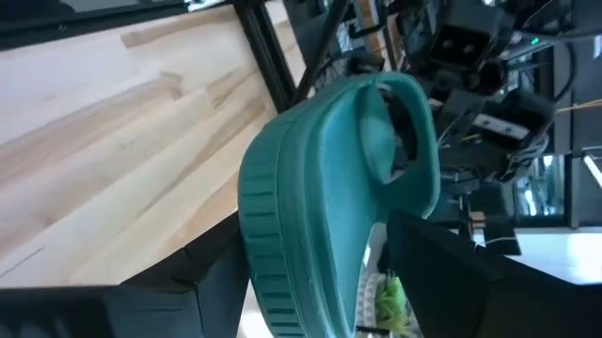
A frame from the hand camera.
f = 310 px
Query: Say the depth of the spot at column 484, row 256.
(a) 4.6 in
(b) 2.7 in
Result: b
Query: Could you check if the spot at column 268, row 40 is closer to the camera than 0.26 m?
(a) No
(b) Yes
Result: a
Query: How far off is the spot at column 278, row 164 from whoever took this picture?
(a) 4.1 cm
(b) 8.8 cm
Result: b
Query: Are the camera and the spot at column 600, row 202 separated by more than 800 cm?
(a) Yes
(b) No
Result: b
